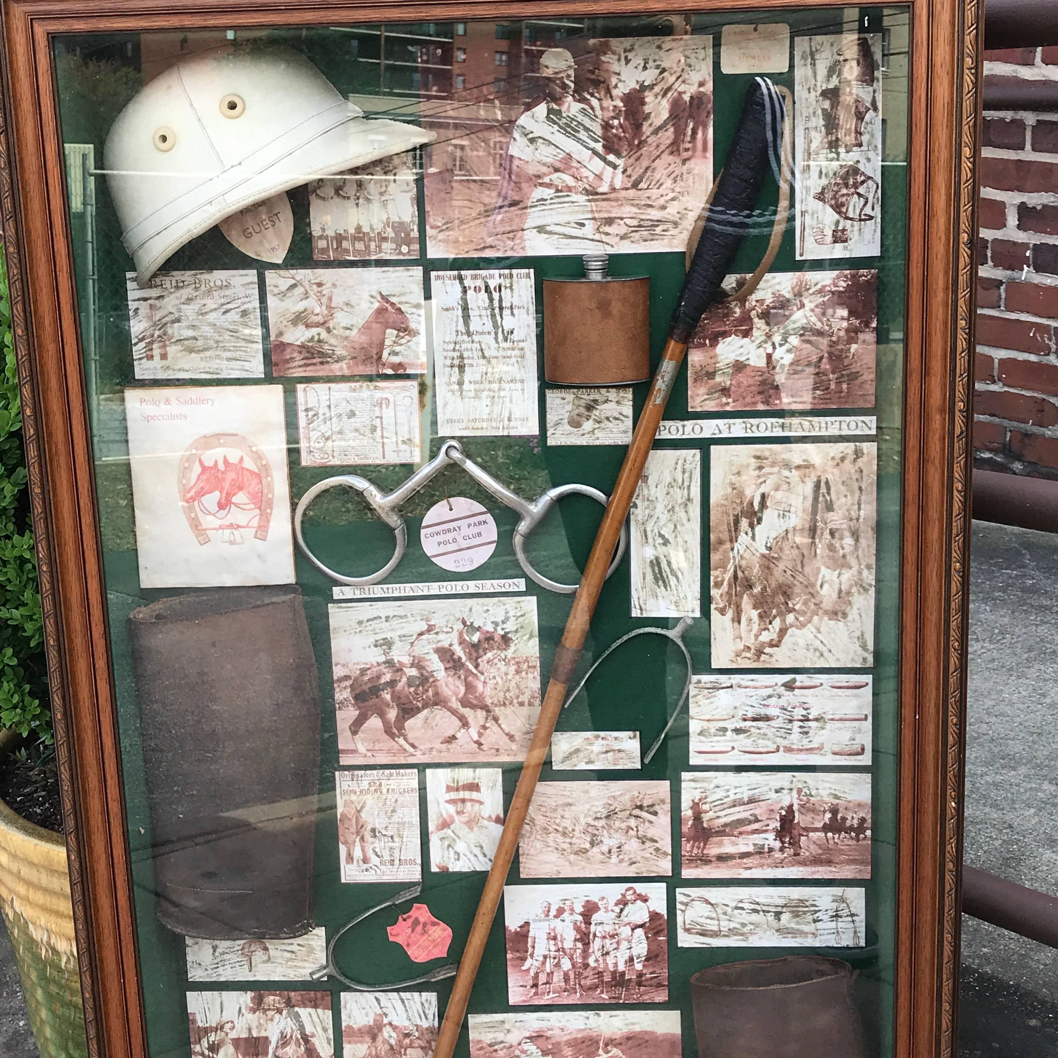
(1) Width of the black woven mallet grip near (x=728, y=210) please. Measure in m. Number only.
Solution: 0.03
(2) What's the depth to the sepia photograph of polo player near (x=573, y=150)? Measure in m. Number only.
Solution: 1.40
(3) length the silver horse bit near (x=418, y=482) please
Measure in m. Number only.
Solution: 0.26
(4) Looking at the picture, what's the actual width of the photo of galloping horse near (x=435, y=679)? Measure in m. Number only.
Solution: 0.17
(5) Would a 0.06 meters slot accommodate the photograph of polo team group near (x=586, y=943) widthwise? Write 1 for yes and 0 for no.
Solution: 0
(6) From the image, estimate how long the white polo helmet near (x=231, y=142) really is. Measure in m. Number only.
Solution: 0.25
